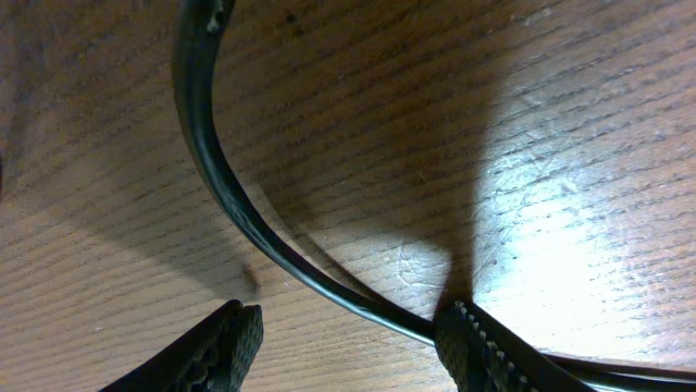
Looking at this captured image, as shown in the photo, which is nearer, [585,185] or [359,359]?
[585,185]

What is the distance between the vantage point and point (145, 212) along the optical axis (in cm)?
8.3

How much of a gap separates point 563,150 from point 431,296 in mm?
47

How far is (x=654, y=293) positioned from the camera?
0.276 feet

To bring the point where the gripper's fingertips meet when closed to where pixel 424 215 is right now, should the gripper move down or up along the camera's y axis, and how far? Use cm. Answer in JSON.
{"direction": "up", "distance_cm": 3.0}

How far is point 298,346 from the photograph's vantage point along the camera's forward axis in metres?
0.109

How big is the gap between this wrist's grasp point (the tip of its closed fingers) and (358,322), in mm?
6

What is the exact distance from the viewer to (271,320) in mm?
103

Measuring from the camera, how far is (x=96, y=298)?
10.4 centimetres

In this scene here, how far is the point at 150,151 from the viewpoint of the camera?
0.074 meters

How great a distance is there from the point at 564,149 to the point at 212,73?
0.066m

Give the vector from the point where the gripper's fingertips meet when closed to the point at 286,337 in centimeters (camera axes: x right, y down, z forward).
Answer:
(-1.8, 0.9, 1.1)

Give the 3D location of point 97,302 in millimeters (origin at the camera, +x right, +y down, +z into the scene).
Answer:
(-76, 32, 105)

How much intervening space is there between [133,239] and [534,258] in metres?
0.098

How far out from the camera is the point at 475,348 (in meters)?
0.077

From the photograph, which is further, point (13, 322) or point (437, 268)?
point (13, 322)

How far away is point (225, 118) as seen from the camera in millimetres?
68

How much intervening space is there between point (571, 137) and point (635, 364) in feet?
0.262

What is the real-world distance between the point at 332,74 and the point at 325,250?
1.65 inches

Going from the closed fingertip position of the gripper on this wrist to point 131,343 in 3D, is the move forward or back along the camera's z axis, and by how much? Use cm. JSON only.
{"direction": "forward", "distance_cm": 2.1}

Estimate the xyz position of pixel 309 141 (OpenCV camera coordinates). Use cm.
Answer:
(-0.8, -1.1, 6.9)

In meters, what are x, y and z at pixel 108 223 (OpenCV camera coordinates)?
(-0.060, 0.007, 0.086)

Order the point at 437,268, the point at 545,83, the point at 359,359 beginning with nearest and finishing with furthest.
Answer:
the point at 545,83 < the point at 437,268 < the point at 359,359

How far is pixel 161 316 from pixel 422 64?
102mm

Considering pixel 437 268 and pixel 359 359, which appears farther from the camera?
pixel 359 359

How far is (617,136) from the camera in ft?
0.208

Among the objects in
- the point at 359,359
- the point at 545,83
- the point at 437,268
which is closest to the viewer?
the point at 545,83
